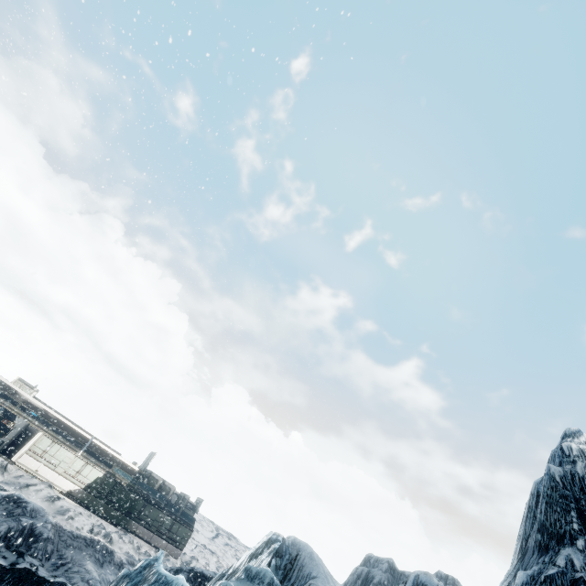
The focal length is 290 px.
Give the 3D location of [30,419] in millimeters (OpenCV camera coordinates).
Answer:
(-24999, 12085, 27922)

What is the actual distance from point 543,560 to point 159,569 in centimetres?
1797

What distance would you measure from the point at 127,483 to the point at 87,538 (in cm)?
1612

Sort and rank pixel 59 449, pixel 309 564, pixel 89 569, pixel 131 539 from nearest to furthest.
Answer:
pixel 309 564, pixel 89 569, pixel 131 539, pixel 59 449

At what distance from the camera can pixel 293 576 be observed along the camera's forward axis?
262 inches

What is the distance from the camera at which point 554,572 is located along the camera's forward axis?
13328 millimetres

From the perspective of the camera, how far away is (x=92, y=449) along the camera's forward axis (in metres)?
30.8

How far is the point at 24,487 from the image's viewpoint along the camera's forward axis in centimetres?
2281

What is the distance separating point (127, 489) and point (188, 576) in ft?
43.5

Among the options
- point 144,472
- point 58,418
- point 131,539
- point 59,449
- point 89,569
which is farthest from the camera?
point 144,472

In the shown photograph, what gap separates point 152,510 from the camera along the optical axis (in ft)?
98.3

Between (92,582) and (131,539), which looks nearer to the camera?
(92,582)

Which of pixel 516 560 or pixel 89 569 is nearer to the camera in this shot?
pixel 89 569

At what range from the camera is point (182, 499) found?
33.2m

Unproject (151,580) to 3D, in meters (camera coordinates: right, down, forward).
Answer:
(-3.84, 7.79, 7.95)

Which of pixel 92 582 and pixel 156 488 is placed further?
pixel 156 488

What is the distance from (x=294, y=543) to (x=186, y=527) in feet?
104

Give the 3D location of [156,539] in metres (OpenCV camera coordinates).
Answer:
(-13.68, 24.66, 29.28)

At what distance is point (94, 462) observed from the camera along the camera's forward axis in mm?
29250

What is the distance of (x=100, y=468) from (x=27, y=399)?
10302 millimetres

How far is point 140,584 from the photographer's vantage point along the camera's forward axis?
7.94 meters

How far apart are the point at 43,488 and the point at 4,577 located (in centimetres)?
1935

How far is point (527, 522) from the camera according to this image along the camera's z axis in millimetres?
17547
